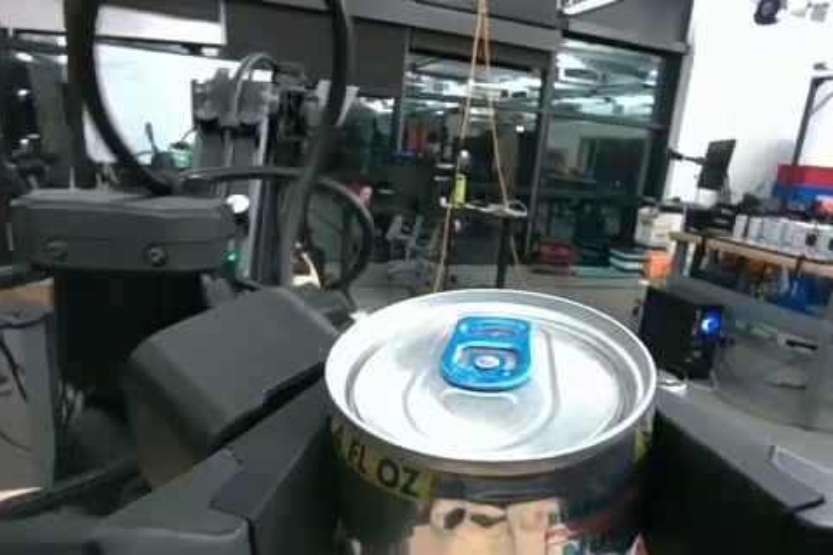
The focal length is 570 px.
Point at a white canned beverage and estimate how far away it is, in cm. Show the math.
Pixel: (491, 381)
Edges: (341, 458), (640, 458)
Apparent size = 640 - 341 = 299 px
Real size ≈ 4.2 cm
Depth = focal length * real size / apparent size = 570 * 4.2 / 299 = 8.0 cm
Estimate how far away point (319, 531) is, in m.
0.081
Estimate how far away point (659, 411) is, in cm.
8.7
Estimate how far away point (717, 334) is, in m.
3.402
